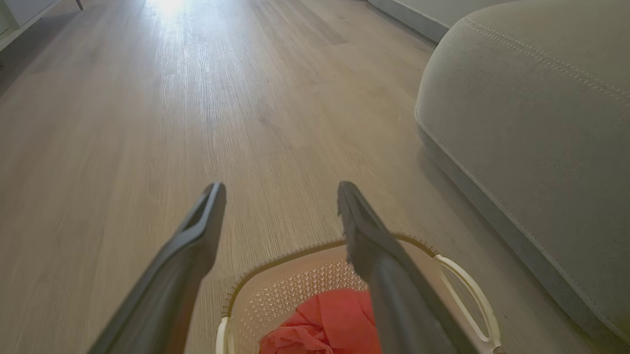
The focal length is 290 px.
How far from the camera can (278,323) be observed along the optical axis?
45.6cm

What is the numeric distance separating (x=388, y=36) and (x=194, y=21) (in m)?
1.068

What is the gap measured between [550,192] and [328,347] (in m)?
0.355

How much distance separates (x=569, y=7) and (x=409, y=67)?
0.655 metres

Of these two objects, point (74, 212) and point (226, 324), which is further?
point (74, 212)

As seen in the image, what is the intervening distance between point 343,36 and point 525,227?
111.8cm

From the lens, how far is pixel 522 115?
1.360 ft

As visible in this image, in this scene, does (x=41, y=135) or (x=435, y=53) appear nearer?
(x=435, y=53)

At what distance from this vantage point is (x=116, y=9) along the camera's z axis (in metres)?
1.747

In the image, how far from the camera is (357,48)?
1.194 meters

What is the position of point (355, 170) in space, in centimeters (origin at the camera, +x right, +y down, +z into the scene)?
(9.7, -1.7, 70.9)

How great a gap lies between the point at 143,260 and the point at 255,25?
4.248 ft

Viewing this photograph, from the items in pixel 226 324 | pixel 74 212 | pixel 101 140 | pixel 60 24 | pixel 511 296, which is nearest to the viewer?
pixel 226 324

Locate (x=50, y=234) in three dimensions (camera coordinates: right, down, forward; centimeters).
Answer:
(-59.6, 13.4, 59.3)

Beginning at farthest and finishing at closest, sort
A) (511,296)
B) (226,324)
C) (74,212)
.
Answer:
(74,212), (511,296), (226,324)

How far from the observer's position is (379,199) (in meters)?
0.650

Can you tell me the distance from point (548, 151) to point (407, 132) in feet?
1.410

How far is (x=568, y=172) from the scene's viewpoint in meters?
0.374

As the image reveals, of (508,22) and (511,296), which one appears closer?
(508,22)

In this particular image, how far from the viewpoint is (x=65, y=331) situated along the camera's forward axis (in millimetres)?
467

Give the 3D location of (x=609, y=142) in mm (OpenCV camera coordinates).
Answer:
(327, -38, 328)

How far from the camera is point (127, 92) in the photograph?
99.5 centimetres

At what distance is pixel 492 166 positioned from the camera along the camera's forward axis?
1.591 feet
